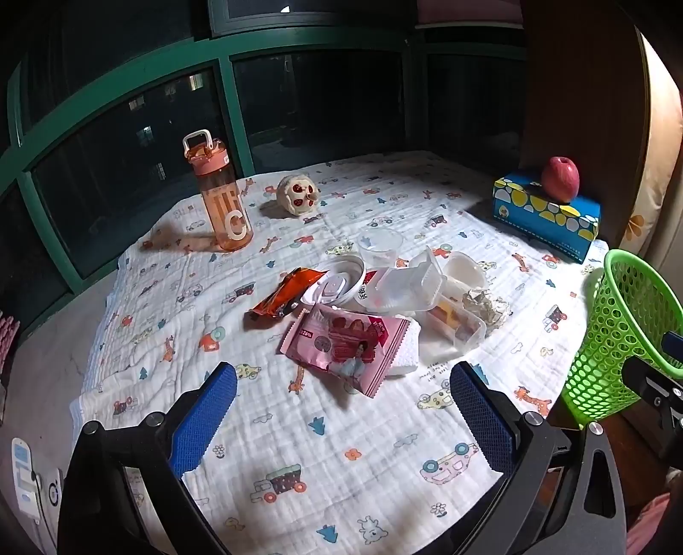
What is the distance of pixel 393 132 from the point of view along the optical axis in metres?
0.798

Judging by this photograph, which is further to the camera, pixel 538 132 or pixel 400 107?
pixel 400 107

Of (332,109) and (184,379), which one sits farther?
(332,109)

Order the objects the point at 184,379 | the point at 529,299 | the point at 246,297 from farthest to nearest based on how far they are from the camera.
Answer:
the point at 246,297, the point at 529,299, the point at 184,379

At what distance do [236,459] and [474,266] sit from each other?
33.5 cm

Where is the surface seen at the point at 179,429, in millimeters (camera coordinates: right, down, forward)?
(-51, 43, 63)

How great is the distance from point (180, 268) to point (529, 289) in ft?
2.034

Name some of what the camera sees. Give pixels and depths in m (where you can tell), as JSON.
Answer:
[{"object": "small skull-like toy", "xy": [299, 194], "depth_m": 0.505}, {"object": "white lid", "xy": [333, 286], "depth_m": 0.343}, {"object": "orange wrapper", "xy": [282, 296], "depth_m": 0.320}, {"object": "blue tissue box", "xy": [547, 213], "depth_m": 0.348}, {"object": "crumpled paper ball", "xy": [487, 305], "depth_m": 0.245}, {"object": "orange water bottle", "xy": [222, 200]}]

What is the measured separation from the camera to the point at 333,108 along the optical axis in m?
0.649

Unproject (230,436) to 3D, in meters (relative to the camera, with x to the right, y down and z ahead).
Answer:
(-0.112, 0.150, 0.222)

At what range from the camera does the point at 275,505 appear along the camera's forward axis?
169mm

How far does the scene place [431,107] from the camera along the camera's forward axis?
0.741 metres

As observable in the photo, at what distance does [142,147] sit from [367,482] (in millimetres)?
778

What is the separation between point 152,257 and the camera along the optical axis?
507 millimetres

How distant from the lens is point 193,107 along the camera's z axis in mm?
456

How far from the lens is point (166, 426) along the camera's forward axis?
6.2 centimetres

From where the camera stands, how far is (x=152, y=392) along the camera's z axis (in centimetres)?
25.9

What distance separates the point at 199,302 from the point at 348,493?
1.122ft
